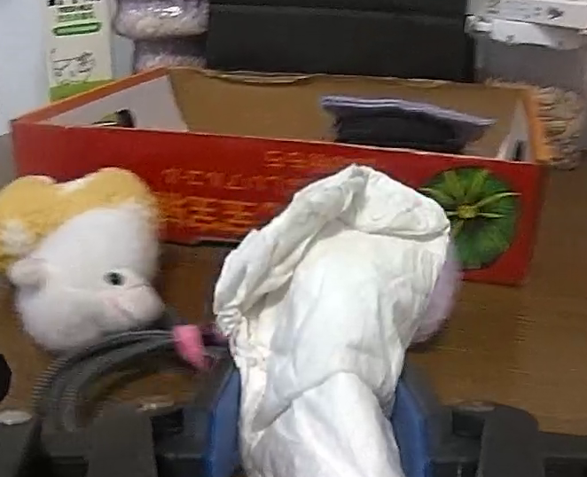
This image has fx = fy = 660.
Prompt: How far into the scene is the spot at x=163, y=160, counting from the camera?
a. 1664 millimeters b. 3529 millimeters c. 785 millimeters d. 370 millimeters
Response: d.

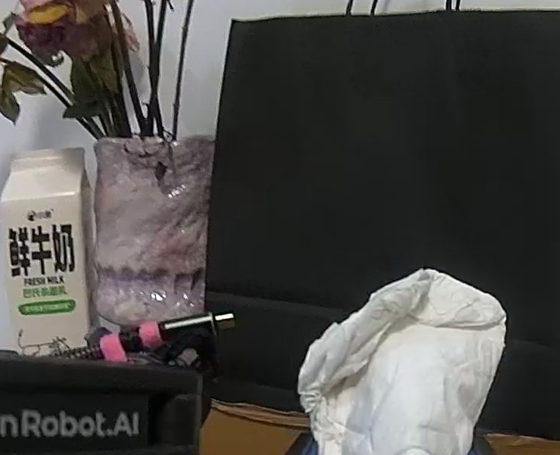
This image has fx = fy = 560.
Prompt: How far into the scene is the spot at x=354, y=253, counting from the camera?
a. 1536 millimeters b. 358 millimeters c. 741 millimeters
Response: b.

